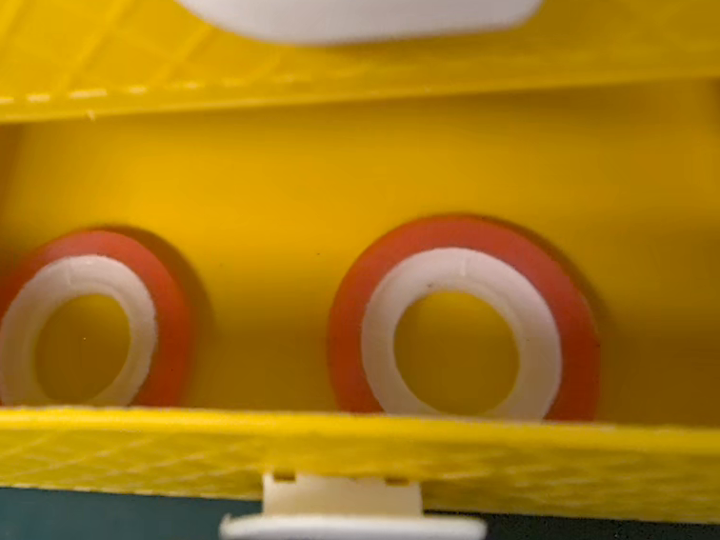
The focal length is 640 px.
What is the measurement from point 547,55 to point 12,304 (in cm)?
12.1

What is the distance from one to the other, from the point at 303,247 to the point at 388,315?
2.4 centimetres

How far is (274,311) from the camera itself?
142mm

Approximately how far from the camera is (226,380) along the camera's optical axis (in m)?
0.137

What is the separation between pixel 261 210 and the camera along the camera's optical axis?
0.488ft

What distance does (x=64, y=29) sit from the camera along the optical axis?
67 millimetres

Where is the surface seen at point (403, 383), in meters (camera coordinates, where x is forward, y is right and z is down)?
(0.136, 0.007, 0.021)

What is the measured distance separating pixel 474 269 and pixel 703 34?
7.1 centimetres

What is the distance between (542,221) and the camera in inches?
5.97

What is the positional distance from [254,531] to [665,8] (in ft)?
0.261

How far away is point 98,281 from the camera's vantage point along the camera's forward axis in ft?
0.456

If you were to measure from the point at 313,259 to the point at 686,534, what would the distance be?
0.088m

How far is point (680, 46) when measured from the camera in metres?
0.080

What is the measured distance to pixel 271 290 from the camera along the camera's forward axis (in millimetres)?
144

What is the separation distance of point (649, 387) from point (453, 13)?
103 mm

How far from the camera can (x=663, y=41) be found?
0.078 metres

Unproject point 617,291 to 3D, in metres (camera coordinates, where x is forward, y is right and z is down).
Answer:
(0.150, 0.051, 0.003)

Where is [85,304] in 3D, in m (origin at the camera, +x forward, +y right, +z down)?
(0.139, -0.064, 0.007)
